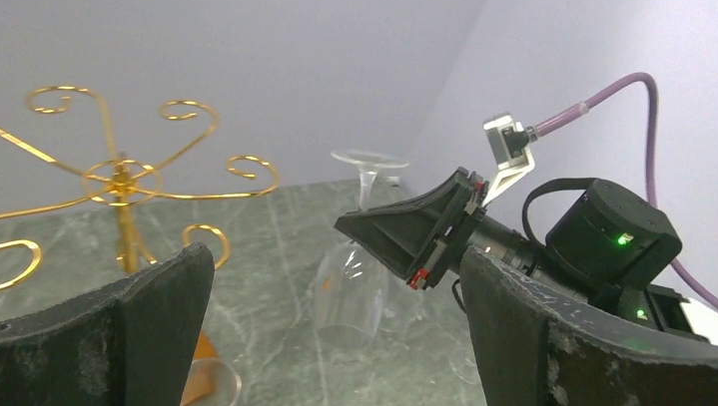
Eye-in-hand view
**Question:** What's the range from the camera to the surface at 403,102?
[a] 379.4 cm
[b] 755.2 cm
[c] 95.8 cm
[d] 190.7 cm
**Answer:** c

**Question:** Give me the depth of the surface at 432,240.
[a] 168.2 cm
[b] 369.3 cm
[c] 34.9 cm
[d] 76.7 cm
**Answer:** c

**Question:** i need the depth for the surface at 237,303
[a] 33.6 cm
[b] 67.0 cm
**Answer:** b

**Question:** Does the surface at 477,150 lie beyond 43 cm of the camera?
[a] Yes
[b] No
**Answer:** a

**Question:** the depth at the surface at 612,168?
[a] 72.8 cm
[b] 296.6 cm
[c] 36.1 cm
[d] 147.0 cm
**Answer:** a

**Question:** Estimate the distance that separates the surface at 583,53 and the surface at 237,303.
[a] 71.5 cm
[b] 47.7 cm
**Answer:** a

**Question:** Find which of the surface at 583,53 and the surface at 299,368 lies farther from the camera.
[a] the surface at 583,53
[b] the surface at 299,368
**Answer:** a

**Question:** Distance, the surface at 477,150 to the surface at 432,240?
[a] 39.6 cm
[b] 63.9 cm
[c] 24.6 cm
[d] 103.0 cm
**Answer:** b

